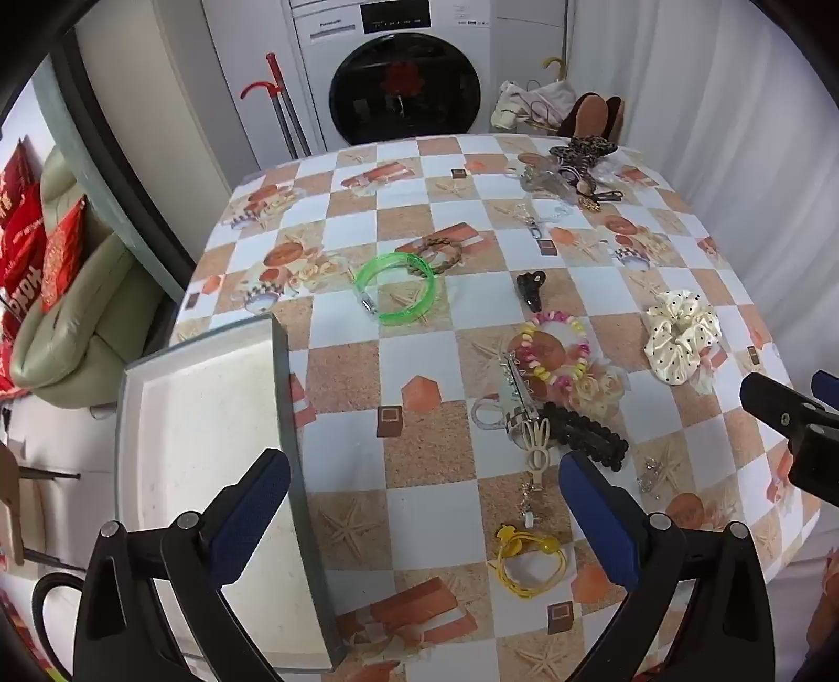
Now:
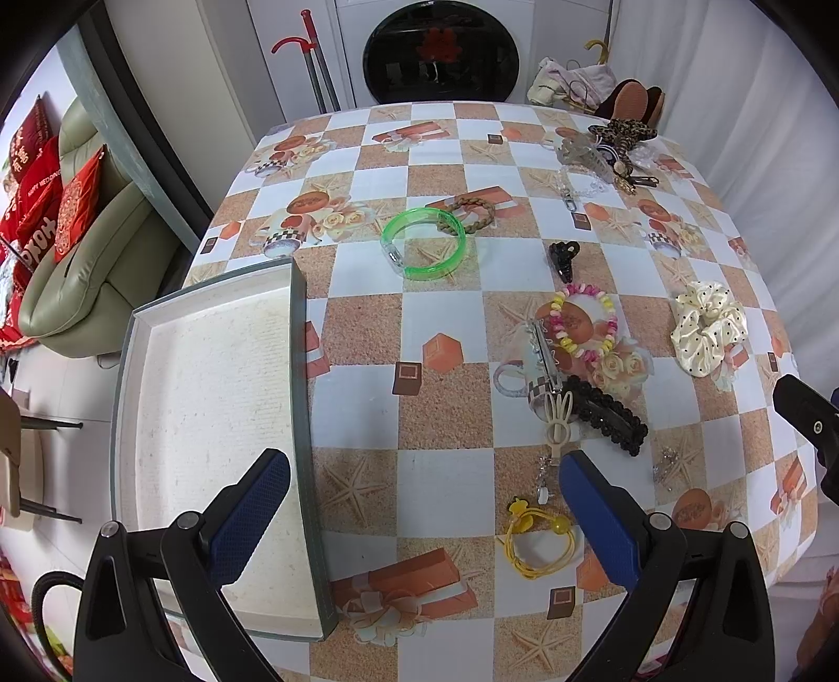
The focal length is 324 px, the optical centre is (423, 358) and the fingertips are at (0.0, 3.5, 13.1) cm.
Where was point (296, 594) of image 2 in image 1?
[303, 631]
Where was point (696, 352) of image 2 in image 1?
[671, 362]
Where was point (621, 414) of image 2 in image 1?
[599, 434]
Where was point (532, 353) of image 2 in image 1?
[506, 385]
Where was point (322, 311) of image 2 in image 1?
[304, 362]
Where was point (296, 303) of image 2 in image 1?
[279, 356]
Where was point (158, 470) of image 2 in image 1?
[163, 521]
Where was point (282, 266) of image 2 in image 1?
[263, 321]
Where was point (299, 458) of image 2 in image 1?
[294, 502]
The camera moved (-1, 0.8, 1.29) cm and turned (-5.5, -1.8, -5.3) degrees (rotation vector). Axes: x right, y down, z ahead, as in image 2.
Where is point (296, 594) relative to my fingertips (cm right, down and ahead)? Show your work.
Match in image 1: (303, 631)
Lens distortion: too large to triangulate
Depth ≈ 17.4 cm
Right of the camera ≈ -9.1 cm
Down from the camera ≈ 16.9 cm
Offset = (right, down, depth) - fingertips = (-9.1, 16.9, 17.4) - (0.0, 3.5, 13.1) = (-9.1, 13.4, 4.3) cm
Would the fingertips close on that exact spot? no
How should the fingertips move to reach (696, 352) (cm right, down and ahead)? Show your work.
Match in image 1: (671, 362)
Lens distortion: too large to triangulate
Depth ≈ 21.4 cm
Right of the camera ≈ 24.6 cm
Down from the camera ≈ -0.5 cm
Offset = (right, down, depth) - fingertips = (24.6, -0.5, 21.4) - (0.0, 3.5, 13.1) = (24.6, -4.0, 8.3) cm
Would the fingertips close on that exact spot? no
